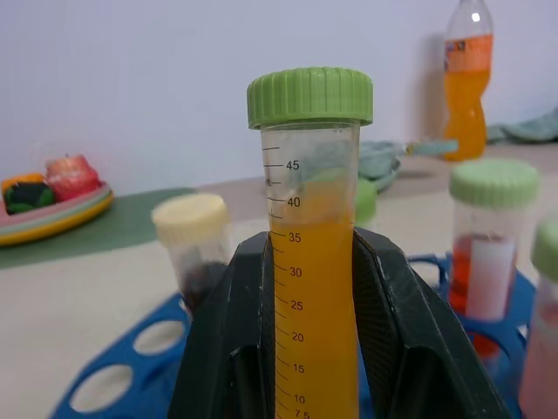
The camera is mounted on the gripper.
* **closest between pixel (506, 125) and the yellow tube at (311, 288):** the yellow tube at (311, 288)
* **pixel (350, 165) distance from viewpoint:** 0.089 metres
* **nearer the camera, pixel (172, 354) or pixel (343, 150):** pixel (343, 150)
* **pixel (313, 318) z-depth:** 0.094 metres
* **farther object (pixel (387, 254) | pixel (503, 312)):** pixel (503, 312)
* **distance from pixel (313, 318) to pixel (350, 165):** 0.042 metres
